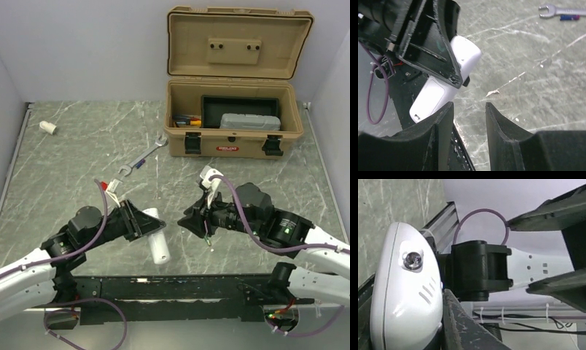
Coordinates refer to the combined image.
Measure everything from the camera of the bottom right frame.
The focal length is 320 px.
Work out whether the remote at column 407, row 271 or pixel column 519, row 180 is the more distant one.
pixel column 519, row 180

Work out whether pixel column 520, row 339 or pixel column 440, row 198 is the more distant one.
pixel column 520, row 339

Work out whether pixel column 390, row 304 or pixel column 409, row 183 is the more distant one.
pixel column 409, row 183

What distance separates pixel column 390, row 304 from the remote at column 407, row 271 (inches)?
0.4

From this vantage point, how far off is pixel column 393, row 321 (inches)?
3.3

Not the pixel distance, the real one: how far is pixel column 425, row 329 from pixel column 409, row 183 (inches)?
19.6

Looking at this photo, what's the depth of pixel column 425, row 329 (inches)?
3.6

